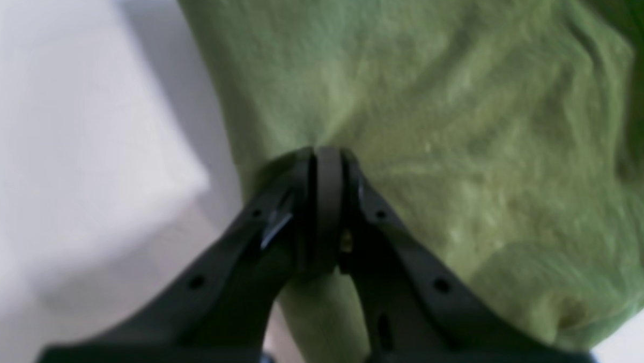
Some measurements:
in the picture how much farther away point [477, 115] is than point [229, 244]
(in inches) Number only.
3.1
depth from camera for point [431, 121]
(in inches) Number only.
5.7
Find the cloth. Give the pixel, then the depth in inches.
[454, 100], 5.8 in
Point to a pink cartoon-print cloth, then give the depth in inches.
not in the image
